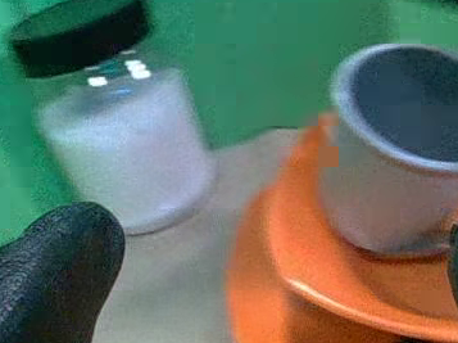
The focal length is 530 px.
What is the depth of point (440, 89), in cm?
26.2
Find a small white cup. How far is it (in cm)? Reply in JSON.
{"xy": [431, 117], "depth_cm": 27.0}
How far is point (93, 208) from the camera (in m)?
0.092
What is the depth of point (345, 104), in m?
0.232
